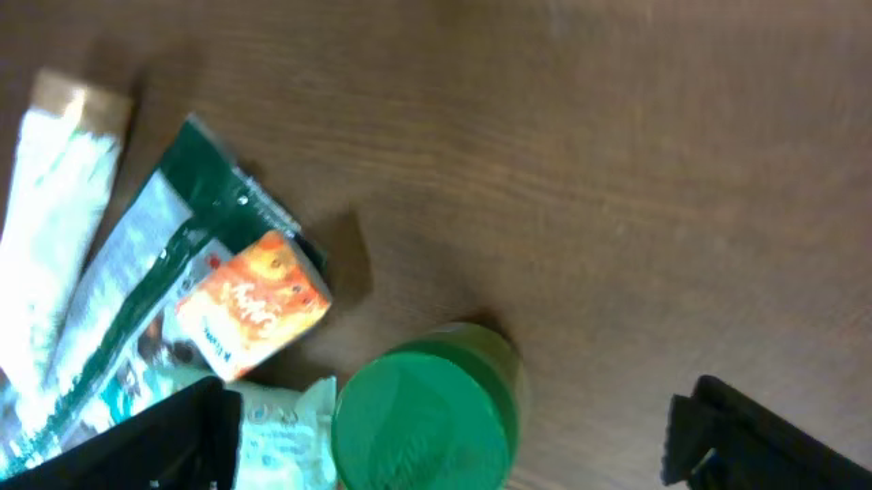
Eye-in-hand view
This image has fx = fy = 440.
- Does the gripper have to shift right to be in line with the green packet @ [200, 211], which stays put? Write 1 for yes and 0 for no.
- 0
- In the frame, is the green packet @ [200, 211] to the right or to the left of the ribbed green plastic lid @ [425, 417]?
- Left
- Compared to the ribbed green plastic lid @ [425, 417], which way vertically is the green packet @ [200, 211] in the image, down or up?
- Up
- do the fingertips overshoot the green packet @ [200, 211] when the gripper goes 4 in forward? Write 1 for yes and 0 for no.
- 0
- Seen from the camera, does the green packet @ [200, 211] have to move closer or farther to get over to the ribbed green plastic lid @ [425, 417]?
- Closer
